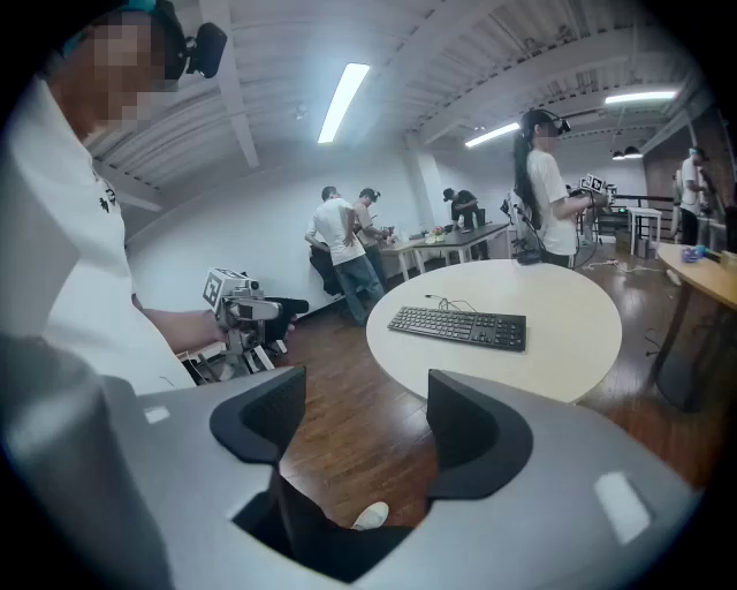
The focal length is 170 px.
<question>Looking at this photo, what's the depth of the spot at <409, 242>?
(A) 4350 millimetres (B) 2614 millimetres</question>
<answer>B</answer>
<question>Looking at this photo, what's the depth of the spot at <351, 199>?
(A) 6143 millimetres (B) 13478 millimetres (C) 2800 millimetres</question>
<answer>C</answer>
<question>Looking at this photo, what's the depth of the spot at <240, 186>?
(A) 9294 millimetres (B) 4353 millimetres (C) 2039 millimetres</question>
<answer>C</answer>
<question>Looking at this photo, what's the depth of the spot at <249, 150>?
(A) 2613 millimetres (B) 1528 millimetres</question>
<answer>B</answer>
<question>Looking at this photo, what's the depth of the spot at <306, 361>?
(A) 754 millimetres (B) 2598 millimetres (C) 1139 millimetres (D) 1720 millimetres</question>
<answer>D</answer>
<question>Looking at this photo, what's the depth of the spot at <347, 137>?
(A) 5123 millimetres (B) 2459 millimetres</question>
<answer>B</answer>
